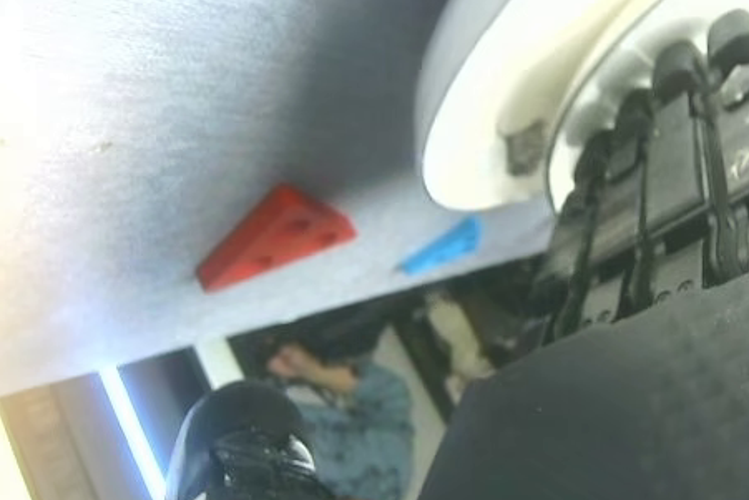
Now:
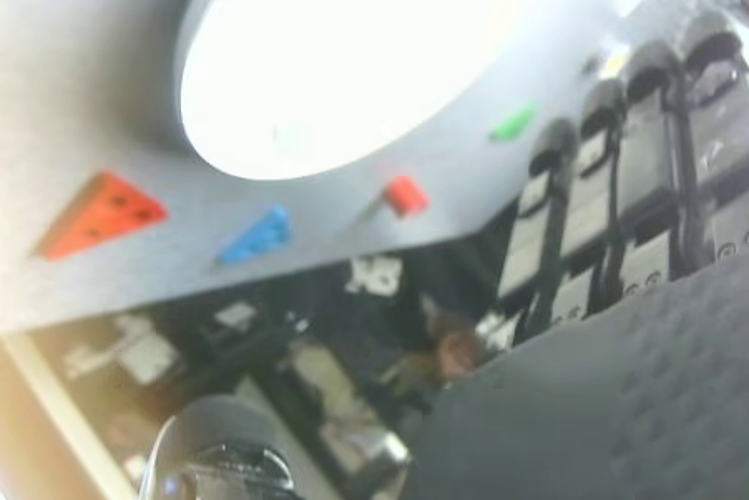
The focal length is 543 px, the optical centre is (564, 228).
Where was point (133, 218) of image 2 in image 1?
[316, 241]
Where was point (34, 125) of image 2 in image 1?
[190, 132]
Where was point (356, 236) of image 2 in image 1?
[535, 238]
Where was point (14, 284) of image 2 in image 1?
[168, 311]
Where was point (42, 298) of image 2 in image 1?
[202, 319]
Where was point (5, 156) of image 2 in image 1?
[149, 175]
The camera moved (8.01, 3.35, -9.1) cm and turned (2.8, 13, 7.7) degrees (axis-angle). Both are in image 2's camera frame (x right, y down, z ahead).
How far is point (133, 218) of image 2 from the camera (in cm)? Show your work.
In image 1: (316, 241)
Lens distortion: small
With the camera's turn undone = (316, 241) rotated by (-2.8, -13, -7.7) degrees = (152, 319)
Parallax in y = 319 - 218 = 101 px
Pixels from centre = 319 - 228 = 91 px
Depth = (focal length × move down - pixels from centre × move ahead) / parallax = (543 × 3.35 - 91 × (-9.1)) / 101 = (1819.05 - (-828.1)) / 101 = 2647.15 / 101 = 26.2 cm
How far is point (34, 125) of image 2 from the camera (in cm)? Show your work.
In image 1: (190, 132)
Lens distortion: too large to triangulate
Depth by eye ≈ 18.9 cm
